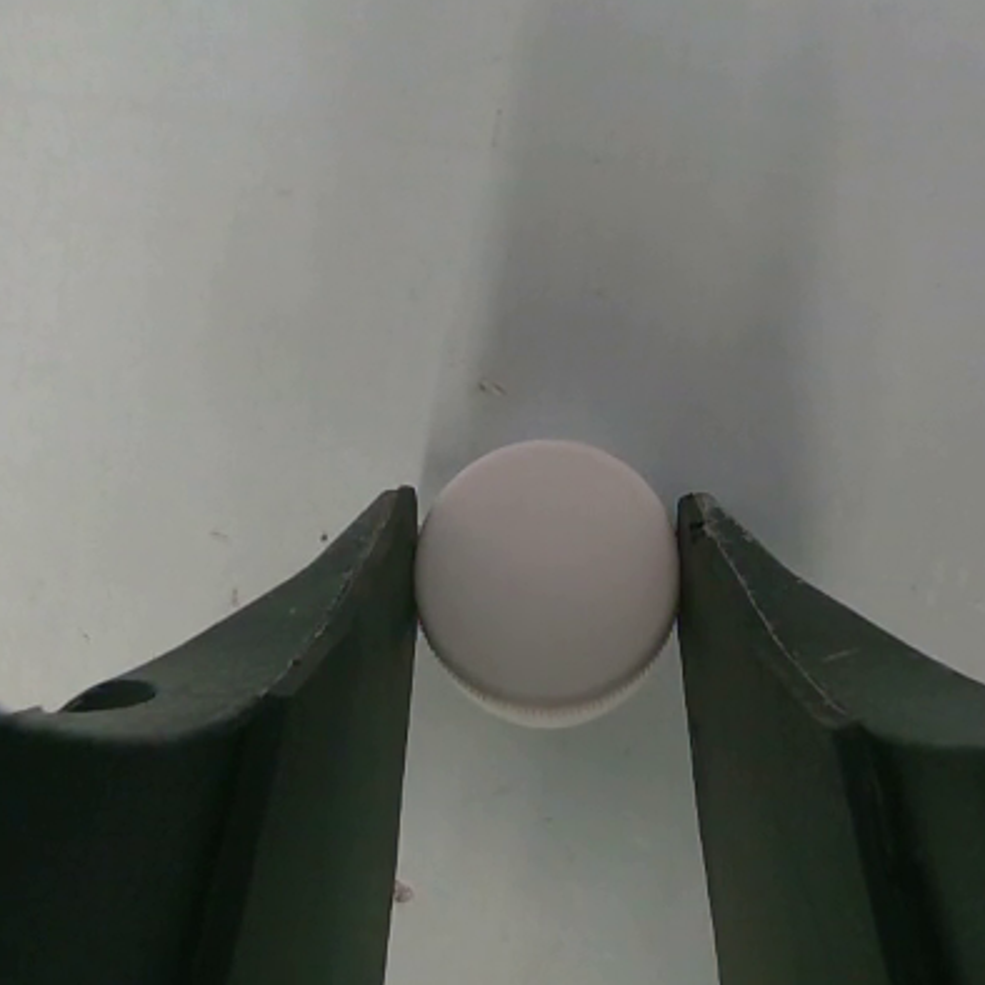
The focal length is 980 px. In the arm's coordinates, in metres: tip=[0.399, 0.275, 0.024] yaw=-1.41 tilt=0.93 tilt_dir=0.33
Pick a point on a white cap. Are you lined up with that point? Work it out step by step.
White cap: pixel (548, 563)
Going straight down, the gripper lands at: (550, 516)
Error right in the image ~ 0.004 m
Error up in the image ~ -0.004 m
Image right, in the arm's axes = (cos(yaw), sin(yaw)) = (cos(-1.41), sin(-1.41)) = (0.160, -0.987)
Image up, in the arm's axes = (-sin(yaw), cos(yaw)) = (0.987, 0.160)
Move = error right * image right + error up * image up = 0.004 * (0.160, -0.987) + (-0.004) * (0.987, 0.160) = (-0.003, -0.005) m
Target = tip + move = (0.399, 0.275) + (-0.003, -0.005) = (0.396, 0.270) m
Length of the move = sqrt((-0.003)**2 + (-0.005)**2) = 0.006 m
Lined up (within 0.02 m)? 0.006 < 0.02, so yes
